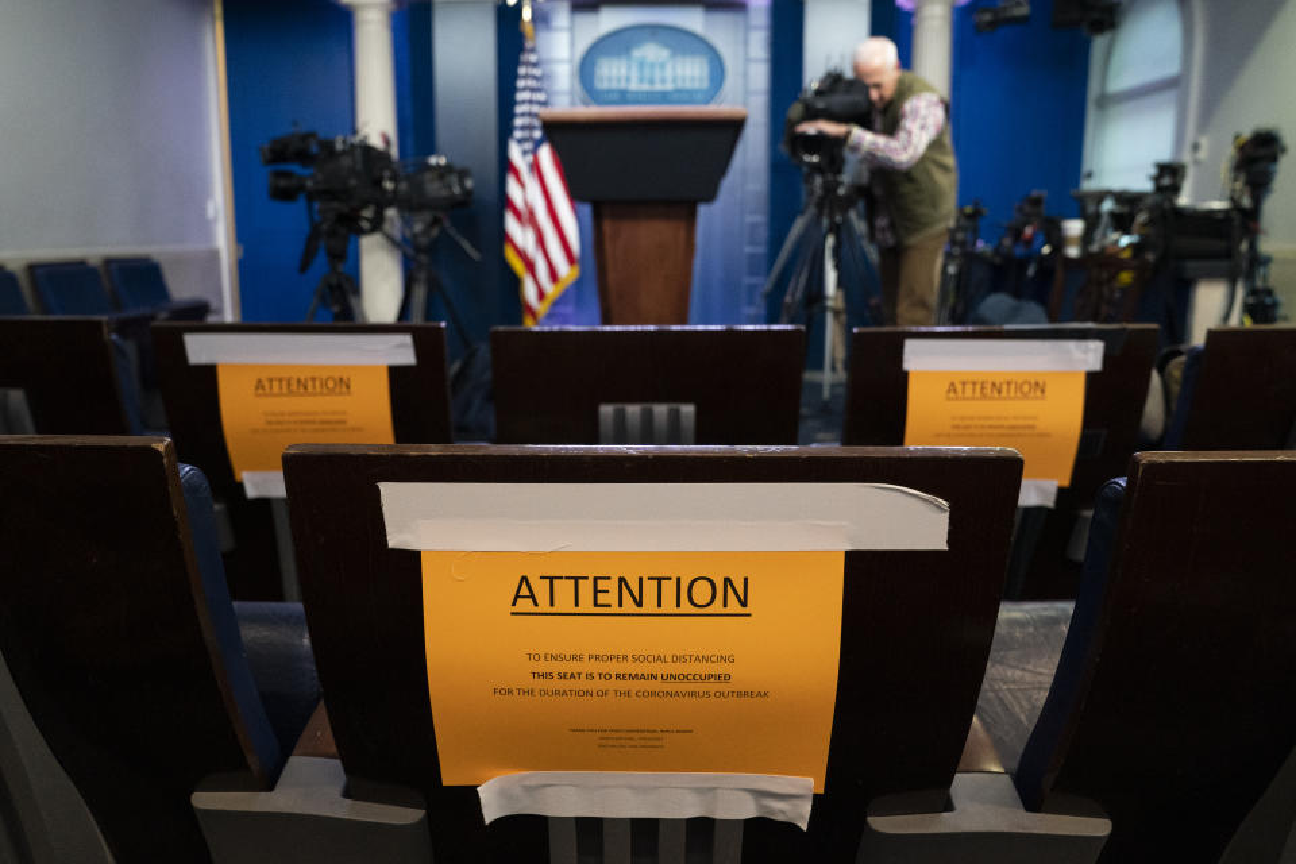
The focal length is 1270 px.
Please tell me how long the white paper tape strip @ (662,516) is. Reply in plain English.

I'd guess 15.6 in.

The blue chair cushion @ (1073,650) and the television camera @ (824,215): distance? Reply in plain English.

That's roughly 141.2 in.

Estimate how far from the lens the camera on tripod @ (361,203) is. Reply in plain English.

That's 180.1 in.

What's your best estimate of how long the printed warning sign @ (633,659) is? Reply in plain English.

It's about 11.8 in long.

